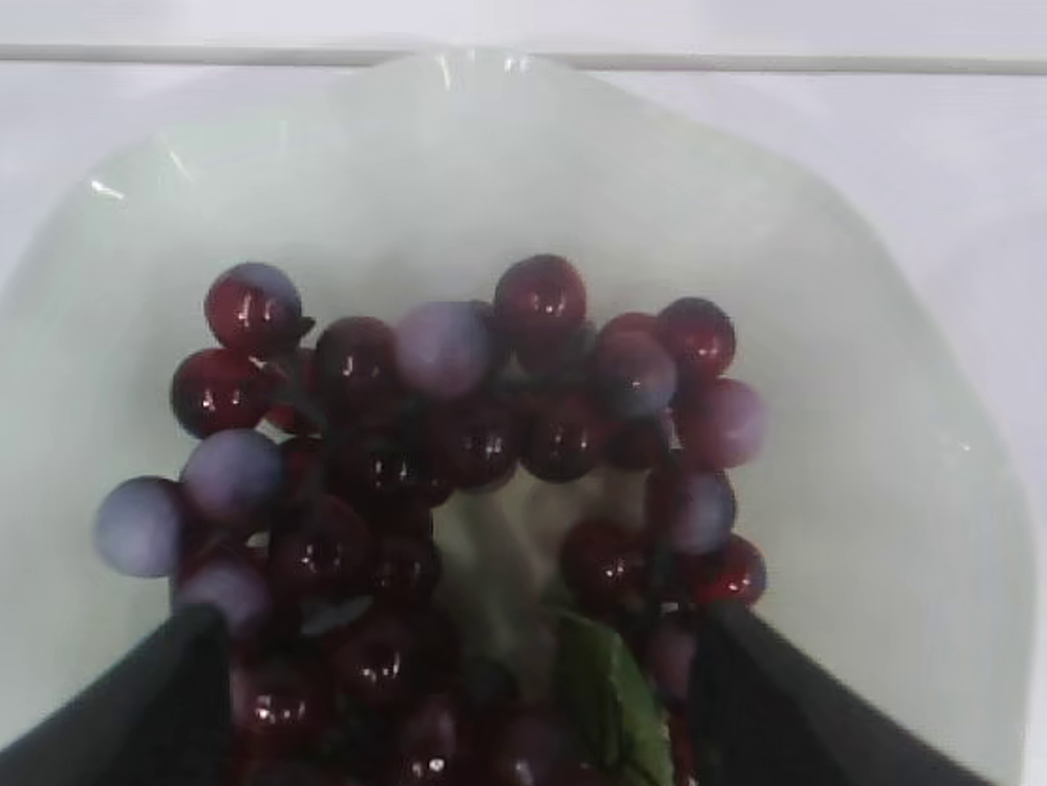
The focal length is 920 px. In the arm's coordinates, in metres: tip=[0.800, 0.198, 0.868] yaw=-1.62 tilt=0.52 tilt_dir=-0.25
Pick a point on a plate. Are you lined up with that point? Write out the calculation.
Plate: at (12, 472)
Going straight down, the gripper lands at: (430, 635)
Gap right in the picture ~ -0.091 m
Gap up in the picture ~ 0.032 m
Picture right, in the arm's axes = (cos(yaw), sin(yaw)) = (cos(-1.62), sin(-1.62)) = (-0.049, -0.999)
Picture up, in the arm's axes = (-sin(yaw), cos(yaw)) = (0.999, -0.049)
Move = gap right * picture right + gap up * picture up = -0.091 * (-0.049, -0.999) + 0.032 * (0.999, -0.049) = (0.036, 0.089) m
Goal = tip + move = (0.800, 0.198) + (0.036, 0.089) = (0.836, 0.287) m
Distance to move = sqrt(0.036**2 + 0.089**2) = 0.096 m
Lined up (within 0.02 m)? 0.096 >= 0.02, so no
